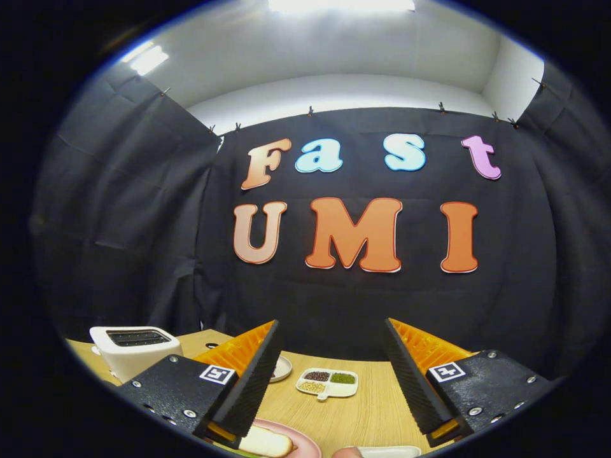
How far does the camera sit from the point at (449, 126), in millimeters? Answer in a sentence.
The range from the camera to the point at (449, 126) is 782 millimeters.
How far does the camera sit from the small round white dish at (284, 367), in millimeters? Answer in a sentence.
The range from the camera to the small round white dish at (284, 367) is 498 millimeters.
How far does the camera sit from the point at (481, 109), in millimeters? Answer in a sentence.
The range from the camera to the point at (481, 109) is 787 millimeters.
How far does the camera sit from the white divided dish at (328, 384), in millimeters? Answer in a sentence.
The range from the camera to the white divided dish at (328, 384) is 394 millimeters.
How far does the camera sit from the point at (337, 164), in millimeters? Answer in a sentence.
The range from the camera to the point at (337, 164) is 935 millimeters.
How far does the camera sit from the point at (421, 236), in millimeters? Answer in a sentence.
The range from the camera to the point at (421, 236) is 702 millimeters.
